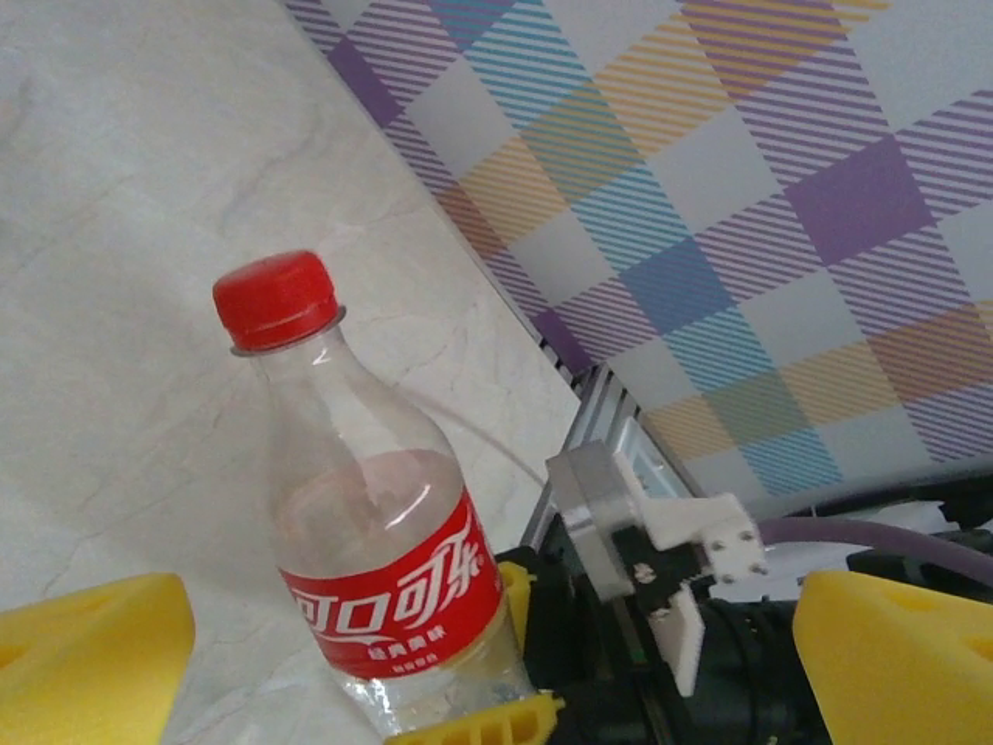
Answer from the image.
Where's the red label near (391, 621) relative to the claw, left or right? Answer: Left, as far as I can tell.
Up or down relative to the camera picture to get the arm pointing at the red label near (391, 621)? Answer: In the picture, down.
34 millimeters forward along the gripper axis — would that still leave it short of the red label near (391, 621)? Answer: yes
